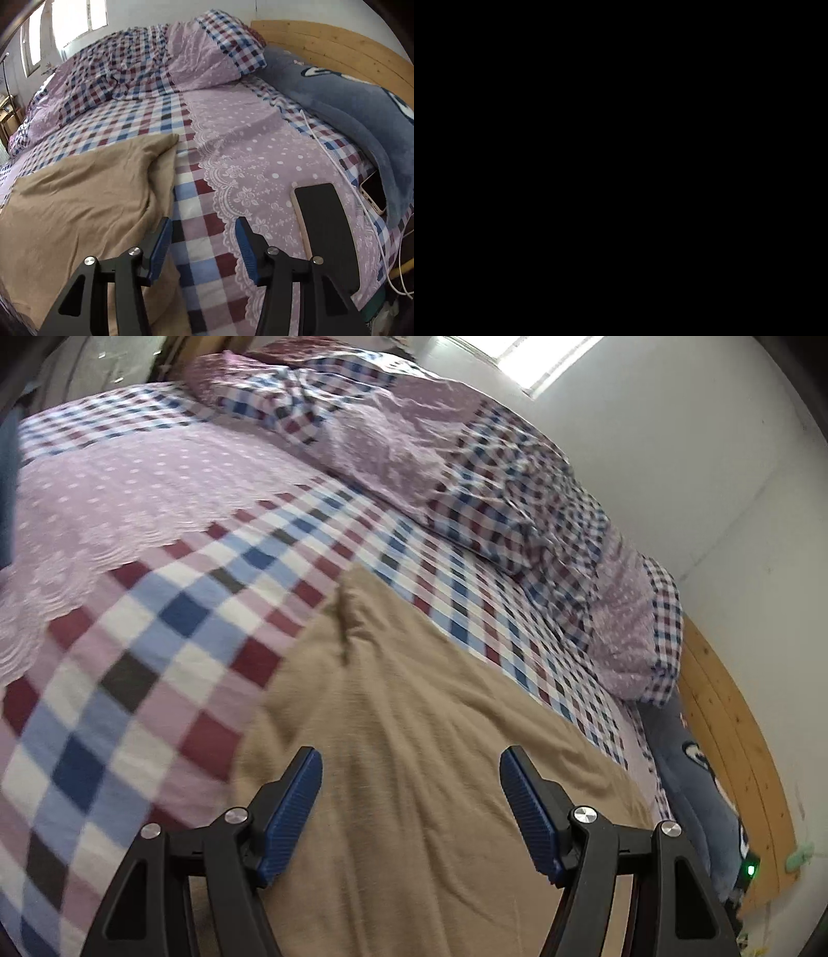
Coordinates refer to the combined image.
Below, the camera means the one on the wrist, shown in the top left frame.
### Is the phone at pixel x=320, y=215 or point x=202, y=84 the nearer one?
The phone at pixel x=320, y=215

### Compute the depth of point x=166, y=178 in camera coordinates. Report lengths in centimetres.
~19.5 centimetres

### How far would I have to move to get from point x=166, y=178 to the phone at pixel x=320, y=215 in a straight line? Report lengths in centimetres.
~19.9 centimetres

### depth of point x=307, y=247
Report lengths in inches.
~5.4 inches

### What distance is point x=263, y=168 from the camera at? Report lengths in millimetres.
~207 millimetres

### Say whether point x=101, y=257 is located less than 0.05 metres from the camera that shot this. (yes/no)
No

